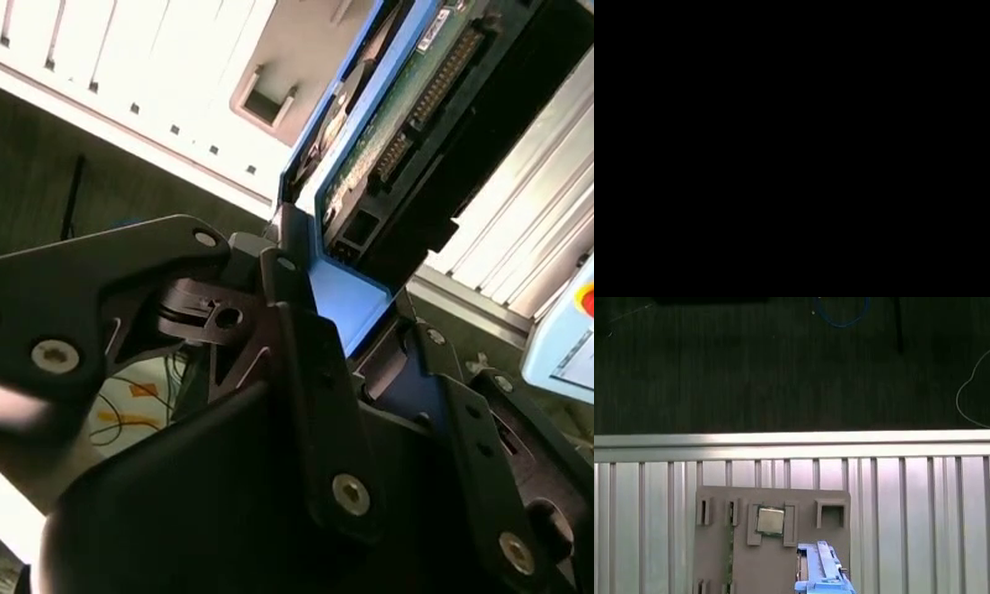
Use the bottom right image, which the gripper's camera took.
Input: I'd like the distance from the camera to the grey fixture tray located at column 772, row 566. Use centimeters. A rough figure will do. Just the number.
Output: 46
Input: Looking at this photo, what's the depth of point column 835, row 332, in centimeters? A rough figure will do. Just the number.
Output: 136
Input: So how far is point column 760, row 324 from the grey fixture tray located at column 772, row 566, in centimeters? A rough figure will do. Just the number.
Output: 109
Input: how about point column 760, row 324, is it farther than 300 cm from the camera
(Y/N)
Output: N
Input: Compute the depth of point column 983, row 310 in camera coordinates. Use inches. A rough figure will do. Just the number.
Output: 54
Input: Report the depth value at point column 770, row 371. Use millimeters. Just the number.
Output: 1342
